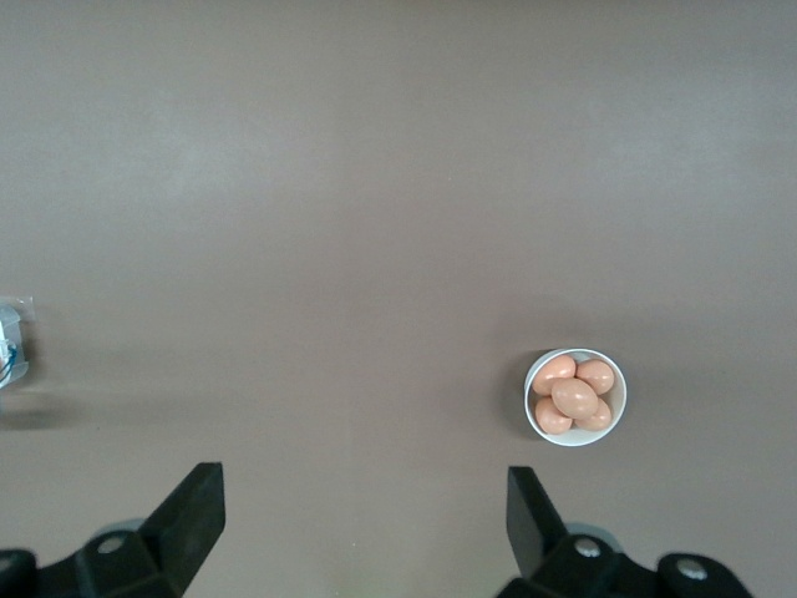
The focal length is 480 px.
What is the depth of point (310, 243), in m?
0.568
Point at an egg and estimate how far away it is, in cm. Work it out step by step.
Location: (561, 366)
Edge pixels: (535, 390), (572, 359)
Apparent span = sqrt((572 - 535)^2 + (390 - 359)^2) = 48 px
Actual span: about 5.6 cm
Depth = focal length * actual span / apparent span = 480 * 5.6 / 48 = 56.0 cm
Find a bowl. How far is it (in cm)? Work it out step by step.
Location: (577, 436)
Edge pixels: (524, 398), (625, 398)
Apparent span = 625 - 524 = 101 px
Actual span: about 11.5 cm
Depth = focal length * actual span / apparent span = 480 * 11.5 / 101 = 54.7 cm
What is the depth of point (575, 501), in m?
0.624
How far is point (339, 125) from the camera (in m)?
0.545
